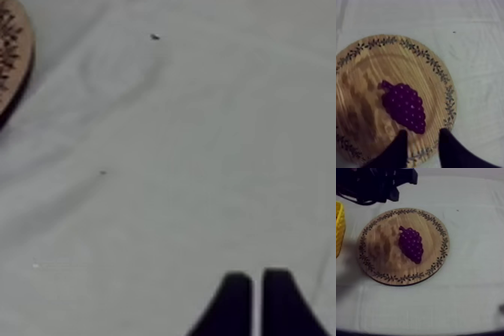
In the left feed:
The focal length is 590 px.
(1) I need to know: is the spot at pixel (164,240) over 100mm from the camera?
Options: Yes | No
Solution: Yes
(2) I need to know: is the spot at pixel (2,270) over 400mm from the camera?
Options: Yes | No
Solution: No
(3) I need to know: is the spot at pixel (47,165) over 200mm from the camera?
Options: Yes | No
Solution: Yes
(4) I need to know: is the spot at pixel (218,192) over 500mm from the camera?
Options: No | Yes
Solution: No
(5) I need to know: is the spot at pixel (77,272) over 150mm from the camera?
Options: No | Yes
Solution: Yes
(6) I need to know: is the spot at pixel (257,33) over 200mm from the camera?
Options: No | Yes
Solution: Yes
